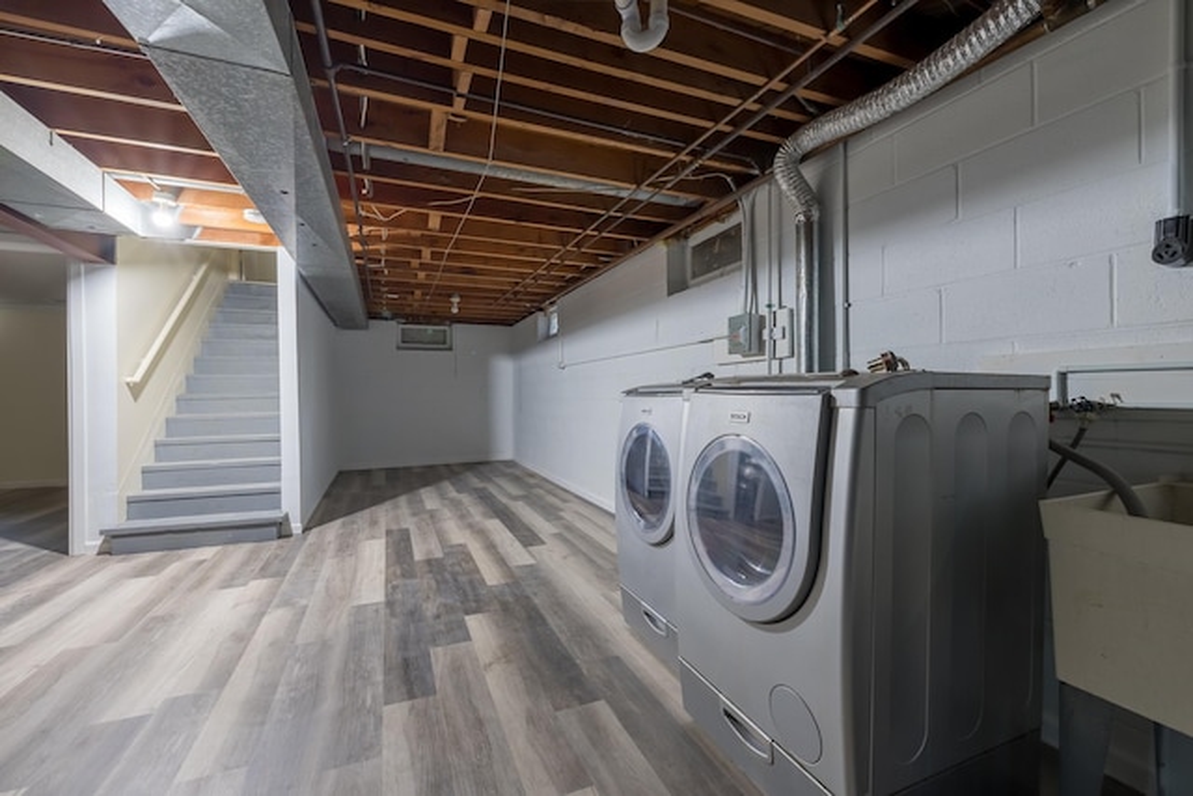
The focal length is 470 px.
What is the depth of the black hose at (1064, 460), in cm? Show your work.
Edge pixels: (1085, 425), (1047, 486)
Actual size ~ 20.9 cm
Apparent size = sqrt((1085 - 1047)**2 + (486 - 425)**2) = 72 px
Distance = focal length * actual size / apparent size = 470 * 20.9 / 72 = 136.4 cm
